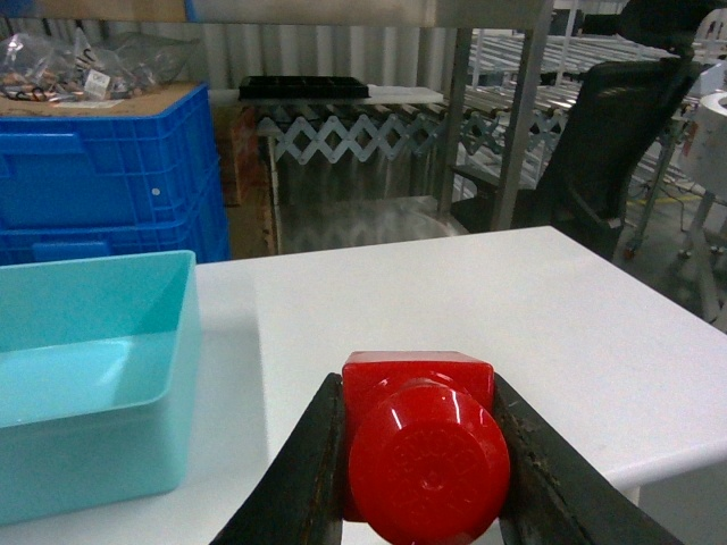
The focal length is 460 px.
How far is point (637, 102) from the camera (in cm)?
119.8
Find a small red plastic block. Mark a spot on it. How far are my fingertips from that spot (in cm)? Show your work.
Where the fingertips would meet: pixel (410, 386), depth ≈ 10.1 cm
Small red plastic block: pixel (427, 449), depth ≈ 7.3 cm
Ahead = object depth - fingertip depth = 7.3 - 10.1 = -2.8 cm
Right of the fingertips ≈ 0.0 cm
Down from the fingertips ≈ 0.4 cm
Straight-line distance = √(ahead² + right² + down²) = √((-2.8)² + 0.0² + 0.4²) = 2.8 cm
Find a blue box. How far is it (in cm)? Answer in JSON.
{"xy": [102, 334], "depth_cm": 51.4}
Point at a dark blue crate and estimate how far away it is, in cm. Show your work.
Location: (119, 170)
Edge pixels: (97, 117), (114, 225)
Size in pixels = √((114 - 97)² + (225 - 117)²) = 109 px
Physical size ≈ 15.7 cm
Distance from the camera = focal length × physical size / size in pixels = 460 × 15.7 / 109 = 66.3 cm
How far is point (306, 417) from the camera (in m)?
0.08
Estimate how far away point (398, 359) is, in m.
0.09
